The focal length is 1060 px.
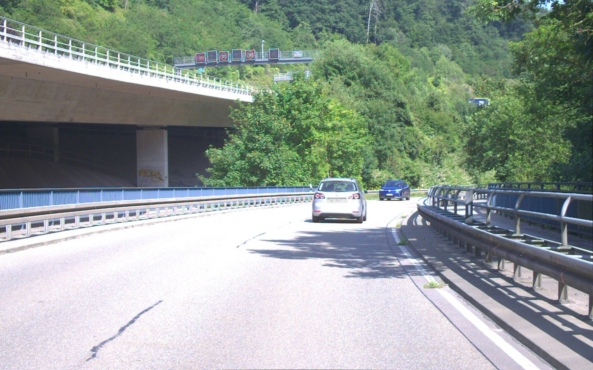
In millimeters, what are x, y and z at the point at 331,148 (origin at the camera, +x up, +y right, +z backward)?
(2354, 2692, -76610)

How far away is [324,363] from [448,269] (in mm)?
8925

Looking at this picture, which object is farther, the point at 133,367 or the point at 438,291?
the point at 438,291

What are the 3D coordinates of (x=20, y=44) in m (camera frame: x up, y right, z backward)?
(5.87, -11.81, -45.63)

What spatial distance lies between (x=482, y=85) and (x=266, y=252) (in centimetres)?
3636

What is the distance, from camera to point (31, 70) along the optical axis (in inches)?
2107

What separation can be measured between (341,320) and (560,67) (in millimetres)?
24284

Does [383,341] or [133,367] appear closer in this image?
[133,367]

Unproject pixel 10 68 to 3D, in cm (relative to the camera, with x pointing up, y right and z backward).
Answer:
(550, -1397, -5209)

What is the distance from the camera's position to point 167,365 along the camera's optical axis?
8.37 metres

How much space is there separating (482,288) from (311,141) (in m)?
62.9

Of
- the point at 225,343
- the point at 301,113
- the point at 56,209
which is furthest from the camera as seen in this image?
the point at 301,113

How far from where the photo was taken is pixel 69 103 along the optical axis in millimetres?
66415

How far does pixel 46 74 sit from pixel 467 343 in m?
49.9

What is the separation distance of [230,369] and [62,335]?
2122 millimetres

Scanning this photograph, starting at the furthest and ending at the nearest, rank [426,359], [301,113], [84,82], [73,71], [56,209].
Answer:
[301,113], [84,82], [73,71], [56,209], [426,359]

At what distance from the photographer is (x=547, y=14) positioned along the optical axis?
13038 millimetres

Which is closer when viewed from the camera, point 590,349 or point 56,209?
point 590,349

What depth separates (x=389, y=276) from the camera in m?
16.7

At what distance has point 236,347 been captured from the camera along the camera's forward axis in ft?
31.0

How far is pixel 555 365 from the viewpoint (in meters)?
8.42

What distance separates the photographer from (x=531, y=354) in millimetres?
9313

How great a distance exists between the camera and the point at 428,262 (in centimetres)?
1958
